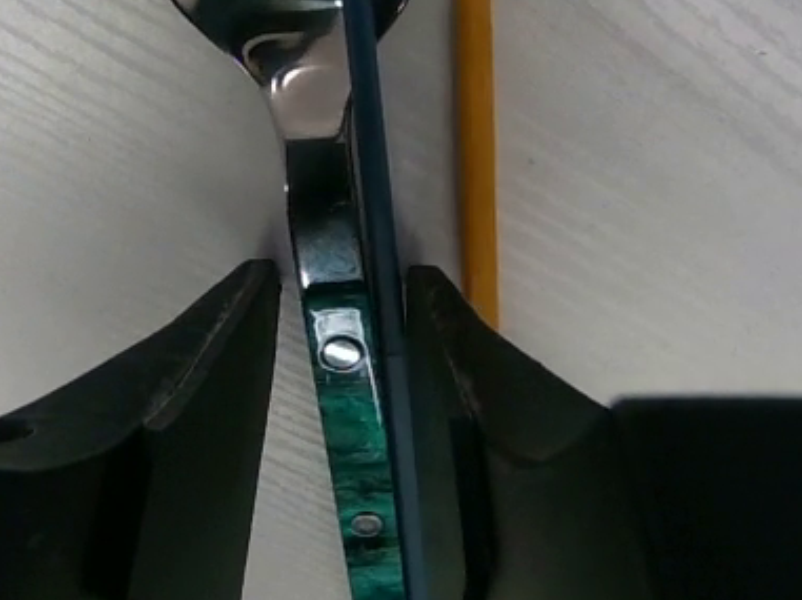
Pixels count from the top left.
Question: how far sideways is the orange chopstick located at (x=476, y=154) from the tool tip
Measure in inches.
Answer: Maybe 0.9 in to the right.

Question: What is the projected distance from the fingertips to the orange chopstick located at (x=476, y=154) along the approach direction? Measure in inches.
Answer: Close to 0.4 in.

